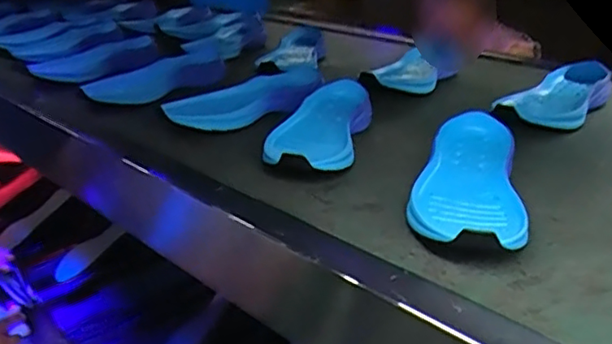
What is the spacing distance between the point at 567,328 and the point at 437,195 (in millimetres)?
177

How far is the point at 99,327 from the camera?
1105 mm

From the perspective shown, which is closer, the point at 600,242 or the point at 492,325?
the point at 492,325

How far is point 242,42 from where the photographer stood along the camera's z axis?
1180 mm

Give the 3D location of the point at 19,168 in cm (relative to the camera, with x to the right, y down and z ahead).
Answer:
(-78.5, -1.0, 158.4)

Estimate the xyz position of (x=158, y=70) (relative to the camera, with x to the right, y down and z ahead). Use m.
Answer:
(-0.240, -0.164, 0.949)

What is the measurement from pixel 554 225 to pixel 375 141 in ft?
0.834

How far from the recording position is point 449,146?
632 millimetres

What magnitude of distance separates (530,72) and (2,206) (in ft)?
4.201

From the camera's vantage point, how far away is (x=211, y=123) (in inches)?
29.19

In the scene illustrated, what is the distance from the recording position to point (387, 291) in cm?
42.9

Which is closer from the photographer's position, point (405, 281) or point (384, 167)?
point (405, 281)

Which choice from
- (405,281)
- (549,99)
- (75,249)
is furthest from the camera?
(75,249)

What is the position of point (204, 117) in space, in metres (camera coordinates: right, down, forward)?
(-0.129, -0.070, 0.744)

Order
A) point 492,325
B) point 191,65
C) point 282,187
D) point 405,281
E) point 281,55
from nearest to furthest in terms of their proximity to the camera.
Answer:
point 492,325 < point 405,281 < point 282,187 < point 191,65 < point 281,55

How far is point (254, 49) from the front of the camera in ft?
3.984

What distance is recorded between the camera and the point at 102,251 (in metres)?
1.275

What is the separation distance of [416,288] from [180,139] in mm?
396

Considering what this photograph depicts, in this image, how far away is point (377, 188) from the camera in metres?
0.596

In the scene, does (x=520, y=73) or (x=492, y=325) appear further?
(x=520, y=73)

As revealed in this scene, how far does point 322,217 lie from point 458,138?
0.639 ft

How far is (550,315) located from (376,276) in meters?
0.121

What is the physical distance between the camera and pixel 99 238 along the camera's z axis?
51.71 inches
